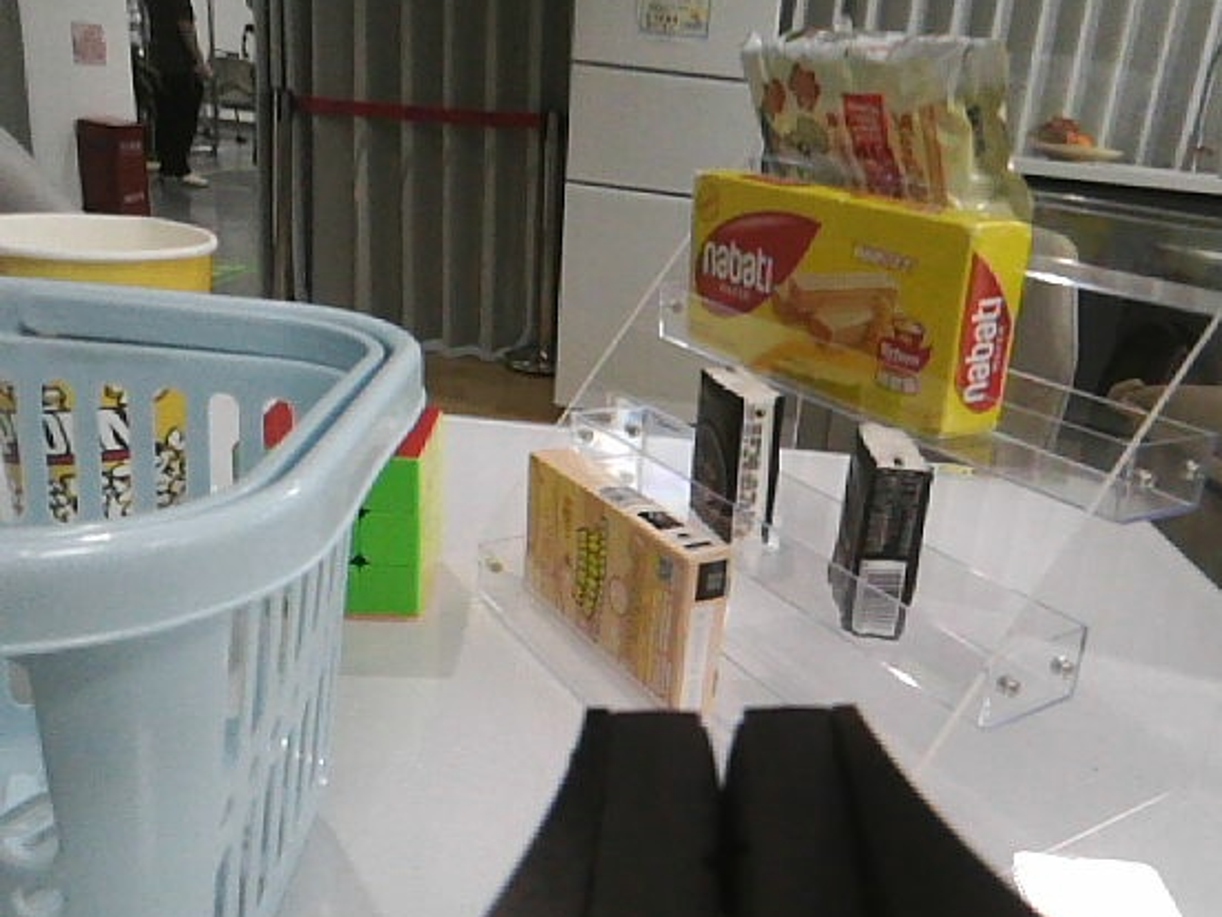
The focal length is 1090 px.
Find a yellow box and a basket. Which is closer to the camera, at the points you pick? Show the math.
Yellow box: at (877, 300), depth ~ 49.0 cm
Basket: at (173, 581), depth ~ 21.1 cm
Compare the depths: 21.1 < 49.0
Closer to the camera: basket
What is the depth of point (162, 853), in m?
0.255
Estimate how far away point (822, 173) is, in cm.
57.1
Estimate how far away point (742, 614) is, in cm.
61.7
